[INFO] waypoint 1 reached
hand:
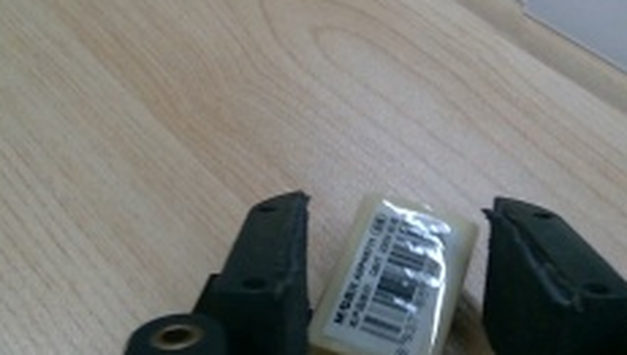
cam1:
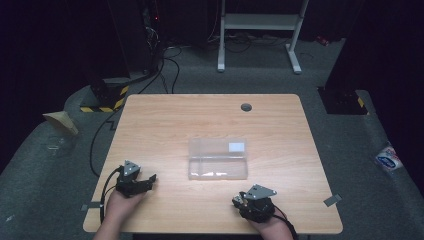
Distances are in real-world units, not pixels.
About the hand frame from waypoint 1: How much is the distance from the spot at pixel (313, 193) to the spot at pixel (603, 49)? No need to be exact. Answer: 81 mm
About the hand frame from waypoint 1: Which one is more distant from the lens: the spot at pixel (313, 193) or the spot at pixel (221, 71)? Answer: the spot at pixel (221, 71)
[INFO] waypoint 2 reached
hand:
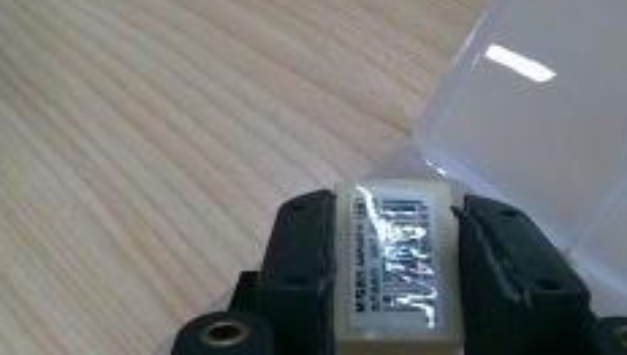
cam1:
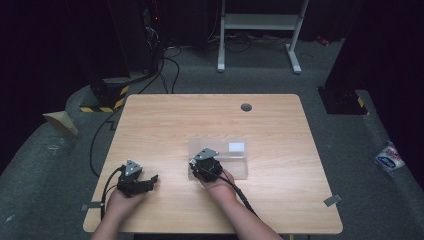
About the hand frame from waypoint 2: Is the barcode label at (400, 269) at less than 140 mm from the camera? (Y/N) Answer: Y
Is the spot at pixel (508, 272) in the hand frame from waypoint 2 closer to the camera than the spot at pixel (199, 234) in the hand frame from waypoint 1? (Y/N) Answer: Y
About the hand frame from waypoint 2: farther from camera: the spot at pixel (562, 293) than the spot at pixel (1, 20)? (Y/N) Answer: N
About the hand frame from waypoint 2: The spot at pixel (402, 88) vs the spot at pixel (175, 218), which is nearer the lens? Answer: the spot at pixel (175, 218)
